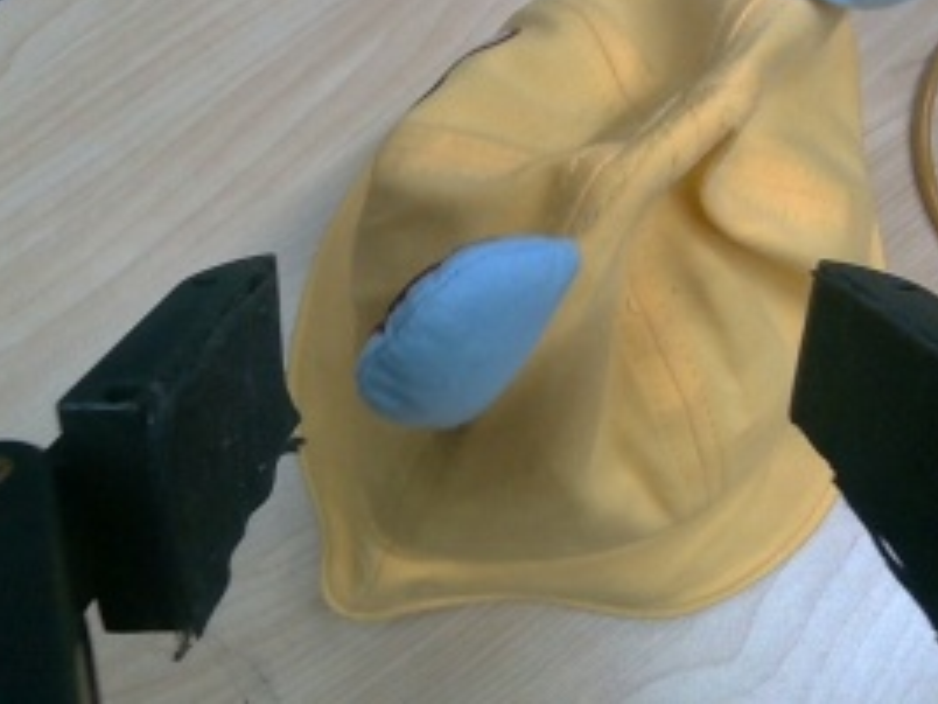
<question>Held up as a printed transparency and seen from its reverse side, which side of the yellow hat would the pale blue ear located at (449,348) be on, right or left?
(A) left (B) right</question>
<answer>(B)</answer>
<question>With the origin at the yellow hat and x increasing to the right in the image, is the pale blue ear's x coordinate positive or negative?
(A) negative (B) positive</question>
<answer>(A)</answer>
